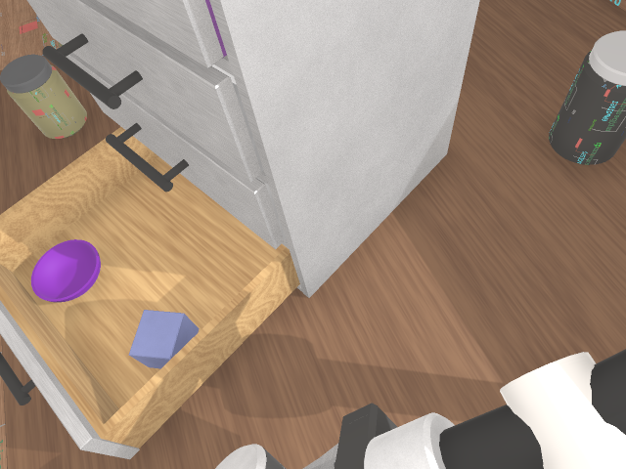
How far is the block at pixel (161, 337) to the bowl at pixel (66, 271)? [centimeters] 19.9 cm.
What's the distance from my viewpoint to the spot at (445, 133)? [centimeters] 56.3 cm.
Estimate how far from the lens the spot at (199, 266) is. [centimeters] 55.1 cm.
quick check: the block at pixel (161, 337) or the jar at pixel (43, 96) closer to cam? The block.
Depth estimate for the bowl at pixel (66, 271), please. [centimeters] 56.4 cm.
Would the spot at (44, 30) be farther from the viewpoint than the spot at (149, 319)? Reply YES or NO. YES.
